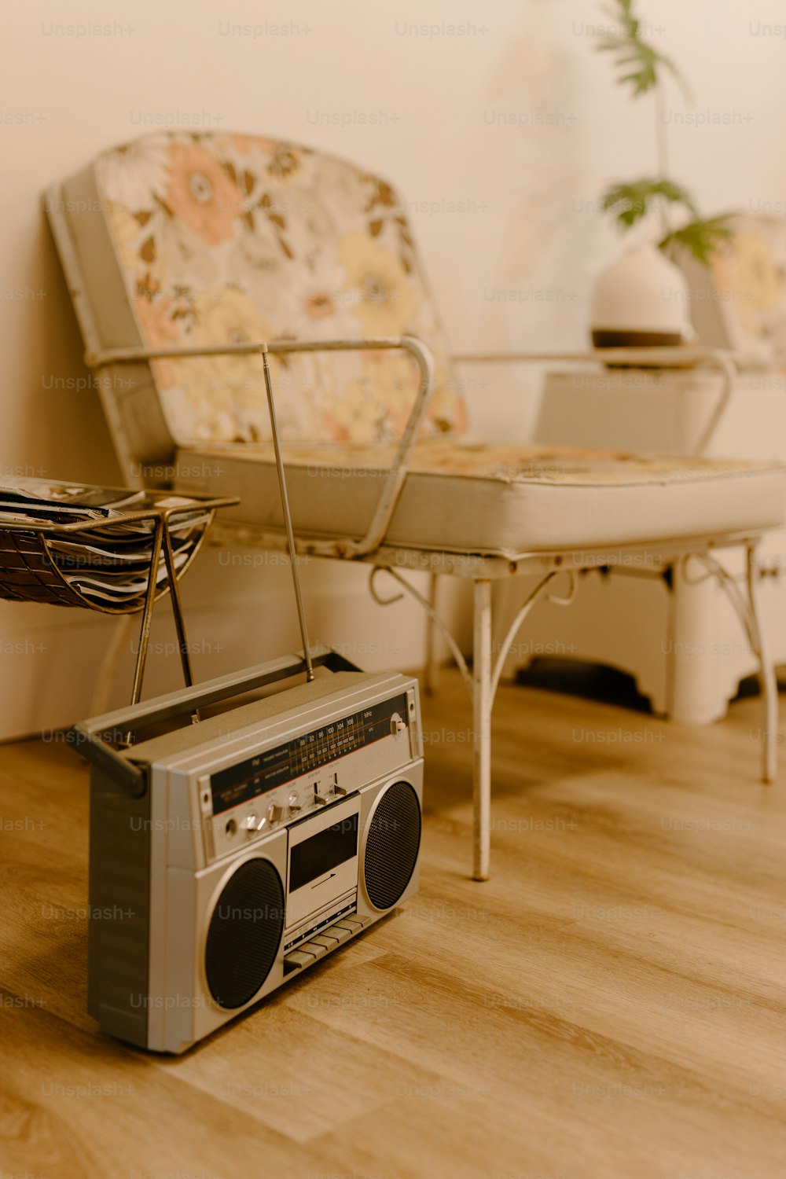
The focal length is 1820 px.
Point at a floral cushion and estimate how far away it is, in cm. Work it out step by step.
Location: (273, 287)
Edge pixels: (117, 148), (446, 431)
Apparent size = sqrt((446 - 117)**2 + (431 - 148)**2) = 434 px
Physical size ~ 52.6 cm
Distance = focal length * physical size / apparent size = 1820 * 52.6 / 434 = 220.6 cm
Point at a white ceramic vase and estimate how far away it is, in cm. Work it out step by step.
Location: (640, 302)
Edge pixels: (607, 347), (670, 262)
Apparent size = sqrt((670 - 607)**2 + (347 - 262)**2) = 106 px
Physical size ~ 14.6 cm
Distance = focal length * physical size / apparent size = 1820 * 14.6 / 106 = 250.7 cm
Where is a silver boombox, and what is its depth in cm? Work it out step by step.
Location: (243, 831)
Edge pixels: (125, 1039), (347, 662)
Apparent size = sqrt((347 - 125)**2 + (1039 - 662)**2) = 438 px
Physical size ~ 35.6 cm
Distance = focal length * physical size / apparent size = 1820 * 35.6 / 438 = 147.9 cm
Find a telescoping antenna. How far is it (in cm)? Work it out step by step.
Location: (288, 514)
Edge pixels: (262, 344), (309, 681)
Apparent size = sqrt((309 - 262)**2 + (681 - 344)**2) = 340 px
Physical size ~ 31.5 cm
Distance = focal length * physical size / apparent size = 1820 * 31.5 / 340 = 168.6 cm
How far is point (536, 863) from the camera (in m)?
1.857
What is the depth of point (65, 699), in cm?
223.6
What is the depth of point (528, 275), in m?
2.836
